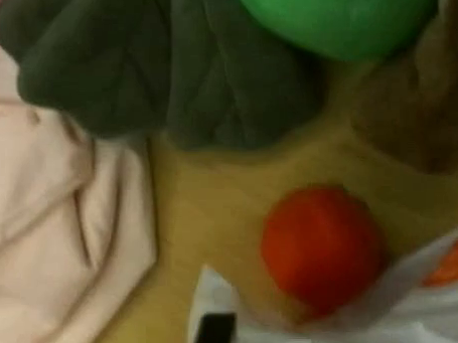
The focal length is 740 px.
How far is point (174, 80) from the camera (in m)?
0.288
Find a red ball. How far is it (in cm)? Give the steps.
Pixel: (321, 246)
Edges: (289, 193), (354, 299)
Span in the image = sqrt((354 - 289)**2 + (299 - 193)**2) = 124 px
True span ~ 4.7 cm
Distance from the camera = focal length * true span / span in the image = 740 * 4.7 / 124 = 28.0 cm
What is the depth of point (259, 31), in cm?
27.2
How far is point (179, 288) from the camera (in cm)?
32.0
